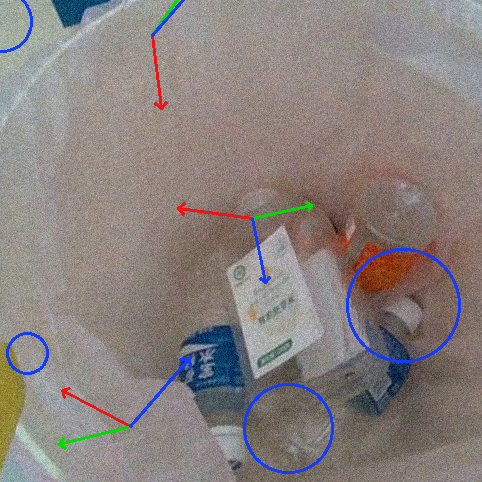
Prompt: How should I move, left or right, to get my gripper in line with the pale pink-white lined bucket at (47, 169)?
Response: Left.

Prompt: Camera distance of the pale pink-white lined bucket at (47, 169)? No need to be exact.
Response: 9 inches.

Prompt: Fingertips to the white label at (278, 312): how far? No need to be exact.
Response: 11 inches.

